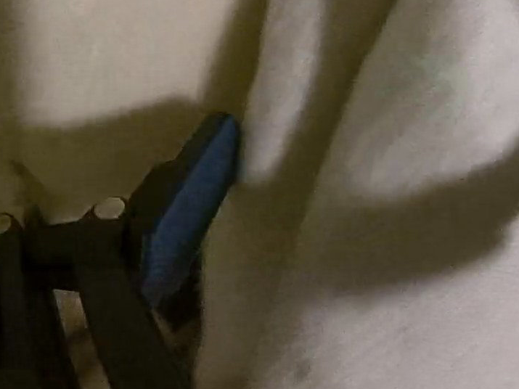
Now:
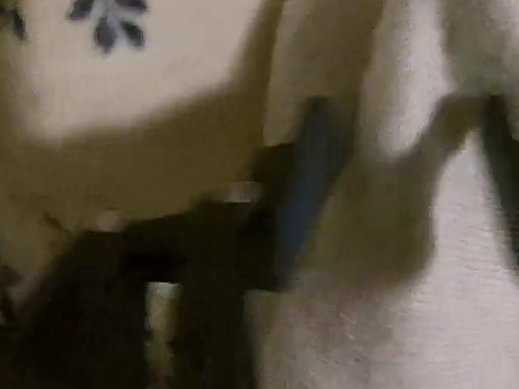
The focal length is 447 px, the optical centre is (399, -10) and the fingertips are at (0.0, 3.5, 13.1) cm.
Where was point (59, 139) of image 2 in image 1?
[22, 67]
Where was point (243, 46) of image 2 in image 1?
out of view
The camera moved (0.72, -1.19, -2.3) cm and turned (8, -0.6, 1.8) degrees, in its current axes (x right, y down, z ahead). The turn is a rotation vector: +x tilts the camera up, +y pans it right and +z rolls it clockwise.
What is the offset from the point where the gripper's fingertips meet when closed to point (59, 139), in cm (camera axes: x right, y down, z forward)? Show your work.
Match in image 1: (22, 67)
Lens distortion: too large to triangulate
Depth ≈ 11.6 cm
Right of the camera ≈ -11.9 cm
Down from the camera ≈ 5.2 cm
Offset = (right, down, depth) − fingertips = (-11.9, 5.2, 11.6) − (0.0, 3.5, 13.1) = (-11.9, 1.7, -1.5) cm
Between the fingers? no
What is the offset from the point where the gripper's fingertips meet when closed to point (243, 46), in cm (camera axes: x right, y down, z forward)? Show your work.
Match in image 1: out of view, so can't triangulate
Depth ≈ 16.2 cm
Right of the camera ≈ -6.0 cm
Down from the camera ≈ 2.1 cm
Offset = (right, down, depth) − fingertips = (-6.0, 2.1, 16.2) − (0.0, 3.5, 13.1) = (-6.0, -1.4, 3.1) cm
Between the fingers? no
